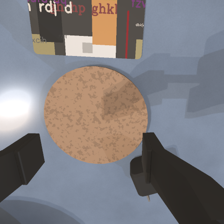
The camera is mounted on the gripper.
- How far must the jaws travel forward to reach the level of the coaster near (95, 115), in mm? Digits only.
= 44
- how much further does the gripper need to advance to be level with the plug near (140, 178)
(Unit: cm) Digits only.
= 2.0
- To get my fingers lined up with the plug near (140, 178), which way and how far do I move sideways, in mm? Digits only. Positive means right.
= +33
